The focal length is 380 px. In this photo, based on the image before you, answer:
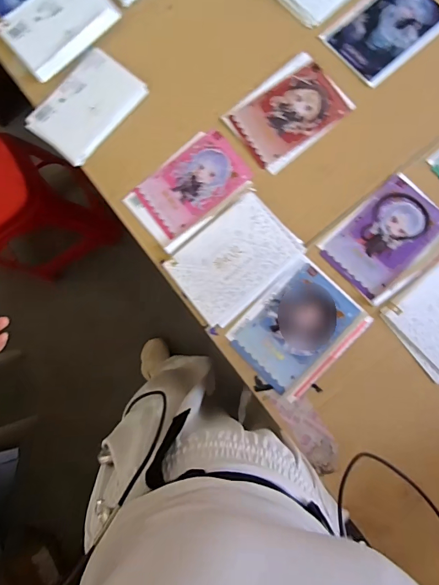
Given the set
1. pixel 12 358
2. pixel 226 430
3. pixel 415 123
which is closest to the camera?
pixel 226 430

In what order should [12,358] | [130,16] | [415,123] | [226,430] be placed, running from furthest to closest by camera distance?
1. [12,358]
2. [130,16]
3. [415,123]
4. [226,430]

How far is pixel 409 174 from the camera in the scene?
1.857 feet

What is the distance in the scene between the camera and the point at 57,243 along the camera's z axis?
1363 mm

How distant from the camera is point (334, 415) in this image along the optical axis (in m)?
0.596

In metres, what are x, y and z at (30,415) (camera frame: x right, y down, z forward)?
(-0.653, 0.417, 1.382)

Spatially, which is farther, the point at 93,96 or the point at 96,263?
the point at 96,263

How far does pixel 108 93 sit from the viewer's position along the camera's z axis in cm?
62.9

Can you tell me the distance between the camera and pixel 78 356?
1.489 metres

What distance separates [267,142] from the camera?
59.5cm

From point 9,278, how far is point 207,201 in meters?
0.970

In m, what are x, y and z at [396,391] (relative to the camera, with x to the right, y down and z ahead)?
(0.267, 0.145, 0.568)

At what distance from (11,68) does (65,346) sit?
40.02 inches

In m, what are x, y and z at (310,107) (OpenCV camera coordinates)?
(0.150, -0.304, 0.583)

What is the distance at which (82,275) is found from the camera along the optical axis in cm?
144.8

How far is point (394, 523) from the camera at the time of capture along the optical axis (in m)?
0.548

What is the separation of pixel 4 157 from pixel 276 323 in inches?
32.75

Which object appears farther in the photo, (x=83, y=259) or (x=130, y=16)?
(x=83, y=259)

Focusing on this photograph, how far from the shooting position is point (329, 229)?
578mm

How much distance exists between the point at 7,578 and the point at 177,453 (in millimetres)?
1193

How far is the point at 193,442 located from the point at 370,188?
446 millimetres

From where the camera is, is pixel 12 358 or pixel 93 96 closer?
pixel 93 96

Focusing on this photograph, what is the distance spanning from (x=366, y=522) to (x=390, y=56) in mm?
709
